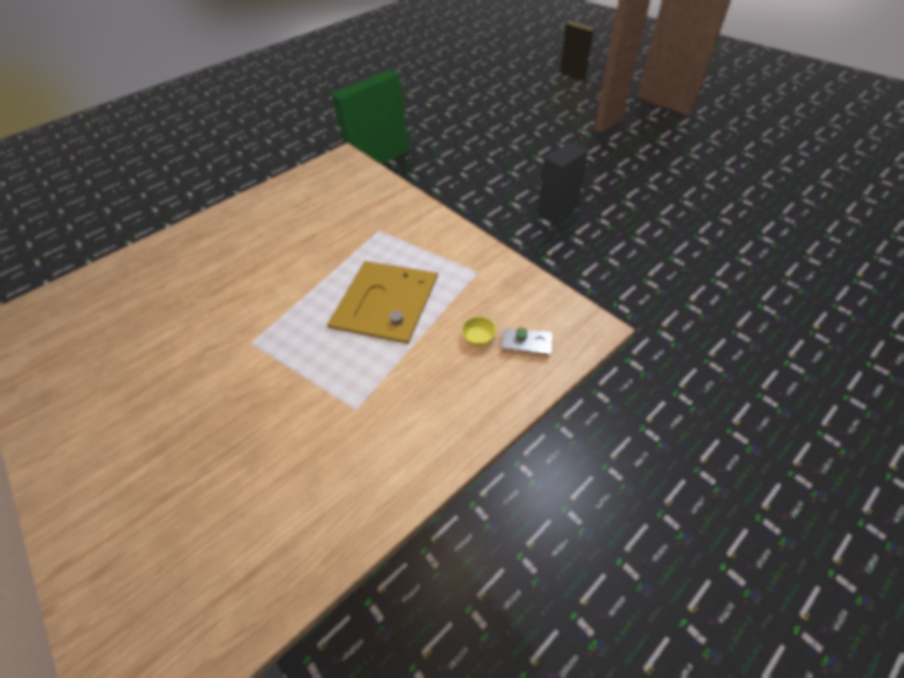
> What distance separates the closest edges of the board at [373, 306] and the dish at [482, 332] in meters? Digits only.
0.10
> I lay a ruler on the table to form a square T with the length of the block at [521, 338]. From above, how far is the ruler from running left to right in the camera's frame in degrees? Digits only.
75
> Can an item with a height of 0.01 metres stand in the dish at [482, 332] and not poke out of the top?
yes
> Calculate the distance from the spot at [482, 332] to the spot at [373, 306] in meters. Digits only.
0.26
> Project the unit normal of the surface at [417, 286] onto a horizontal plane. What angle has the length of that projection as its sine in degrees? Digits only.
1
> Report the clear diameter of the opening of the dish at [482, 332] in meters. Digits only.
0.07
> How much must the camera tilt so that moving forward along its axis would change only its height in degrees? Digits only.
38
